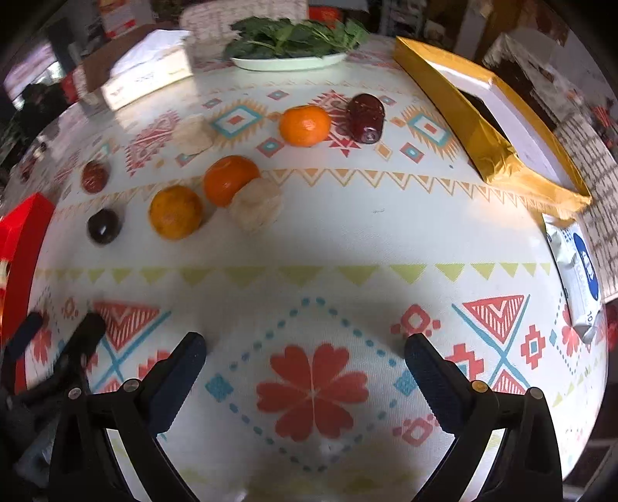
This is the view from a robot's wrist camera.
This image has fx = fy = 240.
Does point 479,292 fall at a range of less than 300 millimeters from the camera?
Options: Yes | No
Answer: Yes
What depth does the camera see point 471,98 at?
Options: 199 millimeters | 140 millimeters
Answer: 199 millimeters
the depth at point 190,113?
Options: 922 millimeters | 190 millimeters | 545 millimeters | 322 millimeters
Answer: 190 millimeters
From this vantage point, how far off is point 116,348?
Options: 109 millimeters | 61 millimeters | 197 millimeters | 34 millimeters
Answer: 109 millimeters
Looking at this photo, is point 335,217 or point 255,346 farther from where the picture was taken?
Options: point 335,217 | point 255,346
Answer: point 335,217
